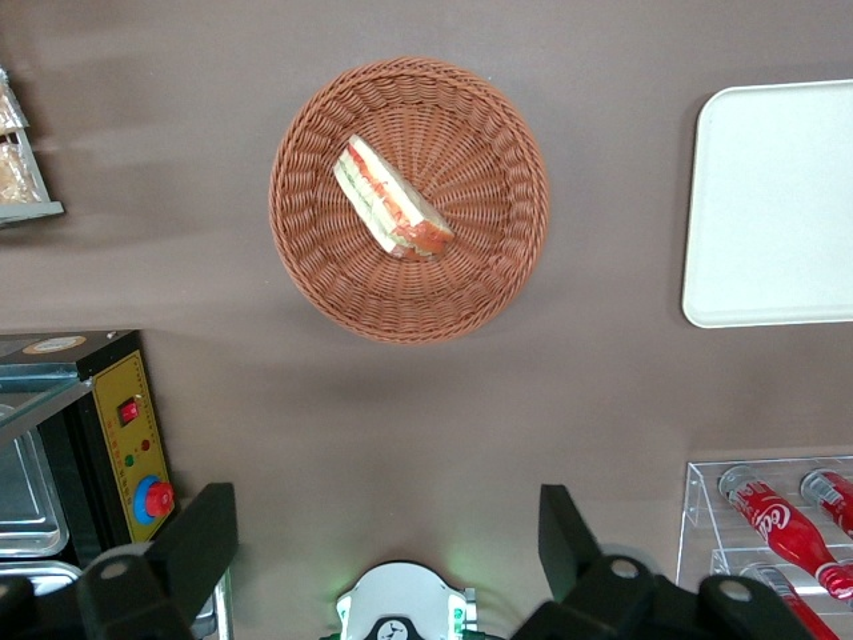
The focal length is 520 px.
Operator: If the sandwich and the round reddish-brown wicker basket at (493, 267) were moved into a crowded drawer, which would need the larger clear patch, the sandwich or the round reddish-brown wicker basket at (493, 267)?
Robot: The round reddish-brown wicker basket.
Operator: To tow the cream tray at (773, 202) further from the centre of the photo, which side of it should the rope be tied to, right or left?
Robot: Right.
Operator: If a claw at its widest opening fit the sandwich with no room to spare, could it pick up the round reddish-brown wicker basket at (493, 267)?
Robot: No.
